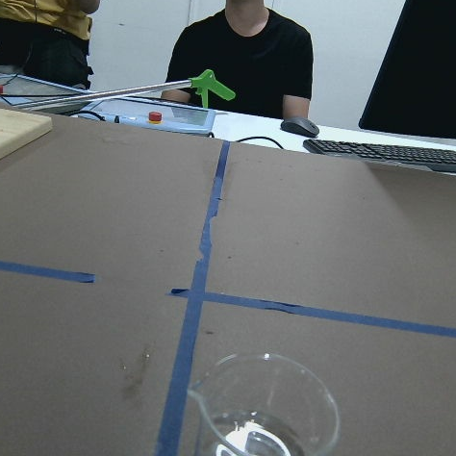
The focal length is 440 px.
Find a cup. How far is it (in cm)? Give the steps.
Location: (264, 405)
Opposite edges: (197, 404), (335, 404)
Apparent size = 335 - 197 = 138 px
True size ≈ 7.6 cm
Depth = focal length * true size / apparent size = 440 * 7.6 / 138 = 24.2 cm
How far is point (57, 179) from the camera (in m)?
0.46
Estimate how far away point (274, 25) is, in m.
1.42
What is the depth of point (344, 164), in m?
0.64
